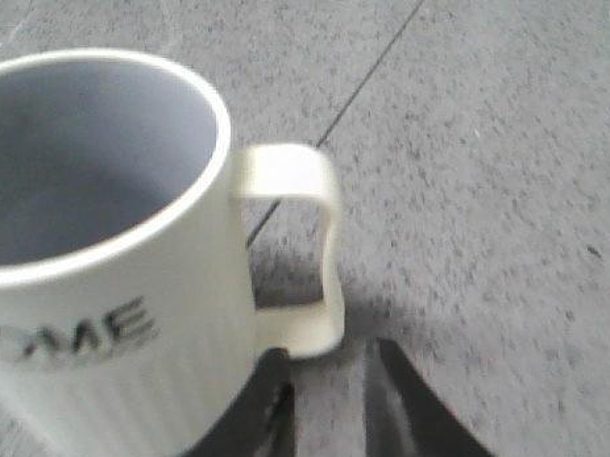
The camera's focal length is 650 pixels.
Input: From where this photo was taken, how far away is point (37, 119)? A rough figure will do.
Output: ~18 cm.
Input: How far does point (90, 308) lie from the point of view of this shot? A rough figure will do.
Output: ~13 cm.
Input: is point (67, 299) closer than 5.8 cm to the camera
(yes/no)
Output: No.
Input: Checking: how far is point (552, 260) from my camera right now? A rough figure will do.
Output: ~24 cm.
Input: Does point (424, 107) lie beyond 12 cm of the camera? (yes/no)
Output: Yes.
